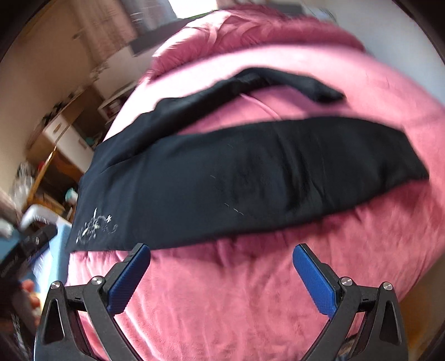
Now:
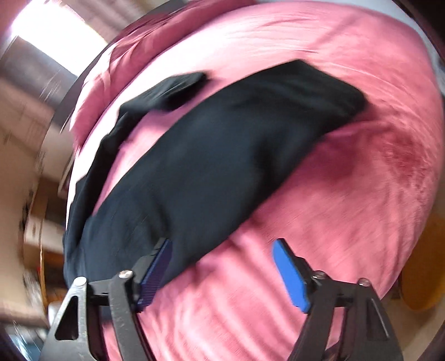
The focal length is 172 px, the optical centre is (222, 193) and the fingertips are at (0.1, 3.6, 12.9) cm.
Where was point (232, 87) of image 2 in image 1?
[367, 122]
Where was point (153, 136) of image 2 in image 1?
[289, 109]
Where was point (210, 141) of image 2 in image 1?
[353, 145]
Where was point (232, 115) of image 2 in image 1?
[367, 138]
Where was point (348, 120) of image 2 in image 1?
[419, 180]
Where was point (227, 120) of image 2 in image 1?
[364, 140]
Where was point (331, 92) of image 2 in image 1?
[415, 160]
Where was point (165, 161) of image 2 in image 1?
[310, 136]
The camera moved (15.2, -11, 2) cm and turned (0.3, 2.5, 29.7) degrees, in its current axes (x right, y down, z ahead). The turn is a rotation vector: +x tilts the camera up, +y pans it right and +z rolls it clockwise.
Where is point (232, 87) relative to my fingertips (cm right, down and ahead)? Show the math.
Match in image 1: (367, 122)
Lens distortion: too large to triangulate
Depth by eye ≈ 21.6 cm
Right of the camera ≈ 1.4 cm
Down from the camera ≈ -15.7 cm
From the fingertips = (right, down, depth) − fingertips = (1.4, -15.7, 21.6) − (0.1, 3.6, 12.9) = (1.3, -19.3, 8.7) cm
Between the fingers? no
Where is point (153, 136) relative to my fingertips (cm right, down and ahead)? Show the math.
Match in image 1: (289, 109)
Lens distortion: too large to triangulate
Depth by eye ≈ 28.6 cm
Right of the camera ≈ -12.8 cm
Down from the camera ≈ -10.5 cm
From the fingertips = (right, down, depth) − fingertips = (-12.8, -10.5, 28.6) − (0.1, 3.6, 12.9) = (-12.9, -14.1, 15.7) cm
Between the fingers? no
